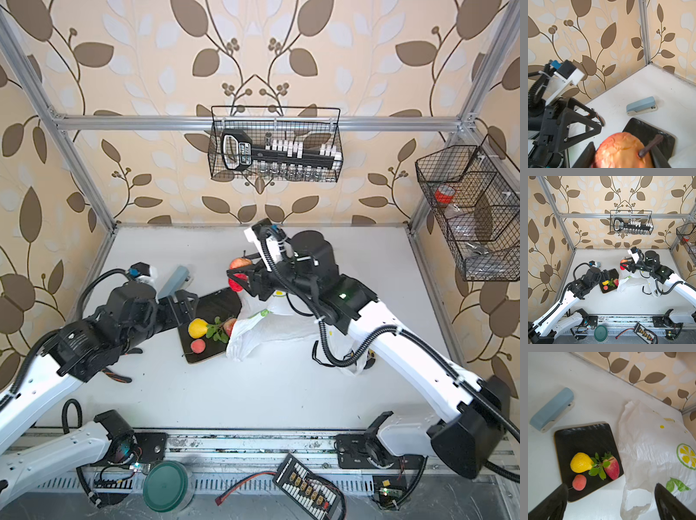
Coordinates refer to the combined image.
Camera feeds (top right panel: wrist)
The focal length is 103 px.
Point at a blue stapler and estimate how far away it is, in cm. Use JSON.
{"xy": [641, 105], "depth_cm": 48.2}
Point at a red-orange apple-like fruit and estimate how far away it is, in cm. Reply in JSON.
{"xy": [623, 158], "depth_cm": 7.0}
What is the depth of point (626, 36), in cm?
67.8
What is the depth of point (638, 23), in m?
0.680
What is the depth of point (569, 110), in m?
0.175
